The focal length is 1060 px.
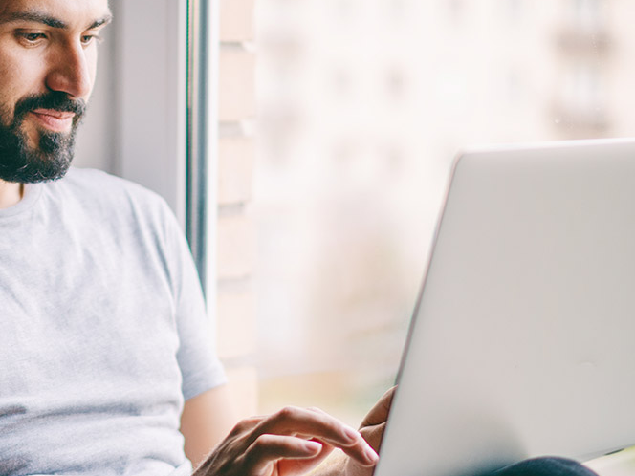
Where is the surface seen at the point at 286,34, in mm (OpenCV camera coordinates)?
(-53, -337, 1766)

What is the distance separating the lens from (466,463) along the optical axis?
0.98 metres

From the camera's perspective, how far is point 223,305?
1.82 m

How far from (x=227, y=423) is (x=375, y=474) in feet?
2.02

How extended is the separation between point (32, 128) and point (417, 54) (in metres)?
0.57

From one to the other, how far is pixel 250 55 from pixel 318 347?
0.51 m

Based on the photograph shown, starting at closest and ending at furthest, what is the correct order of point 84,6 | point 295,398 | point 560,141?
1. point 560,141
2. point 84,6
3. point 295,398

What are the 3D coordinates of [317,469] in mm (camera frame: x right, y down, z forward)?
(-2, 257, 1183)

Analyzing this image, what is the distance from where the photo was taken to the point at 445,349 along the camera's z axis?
0.88 meters

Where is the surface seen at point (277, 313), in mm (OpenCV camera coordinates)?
(-71, 132, 1862)

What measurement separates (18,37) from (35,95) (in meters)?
0.07

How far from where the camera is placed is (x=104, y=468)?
1242 mm

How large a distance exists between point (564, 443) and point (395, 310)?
0.60m

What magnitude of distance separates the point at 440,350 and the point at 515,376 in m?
0.10

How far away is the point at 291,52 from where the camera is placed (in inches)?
69.4

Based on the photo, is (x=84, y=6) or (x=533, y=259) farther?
(x=84, y=6)

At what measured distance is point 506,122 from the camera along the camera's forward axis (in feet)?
4.88

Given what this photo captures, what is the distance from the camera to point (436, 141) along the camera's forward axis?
5.11ft

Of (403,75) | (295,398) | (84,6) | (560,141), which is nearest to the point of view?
(560,141)

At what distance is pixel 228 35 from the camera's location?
178cm

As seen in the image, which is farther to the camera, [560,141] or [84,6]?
[84,6]

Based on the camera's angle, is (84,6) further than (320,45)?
No

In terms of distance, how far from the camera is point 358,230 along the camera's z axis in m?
1.67
